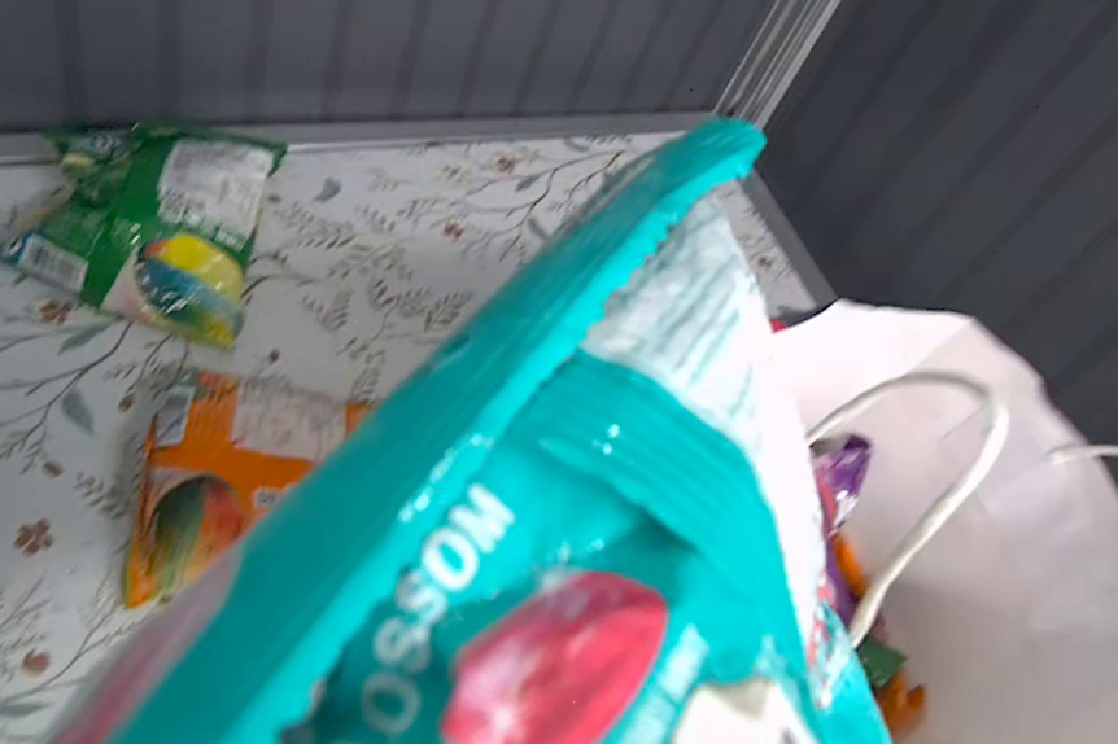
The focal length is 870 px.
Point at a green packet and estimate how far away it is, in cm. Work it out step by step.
Pixel: (147, 239)
Endpoints: (114, 311), (161, 122)
Size in pixels = sqrt((161 - 114)^2 + (311 - 122)^2) = 195 px
True size ≈ 11.8 cm
Distance = focal length * true size / size in pixels = 870 * 11.8 / 195 = 52.6 cm
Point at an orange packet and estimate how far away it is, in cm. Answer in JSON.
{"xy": [241, 433], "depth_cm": 47.0}
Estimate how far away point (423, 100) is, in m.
0.717
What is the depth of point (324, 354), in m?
0.558
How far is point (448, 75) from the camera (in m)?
0.705
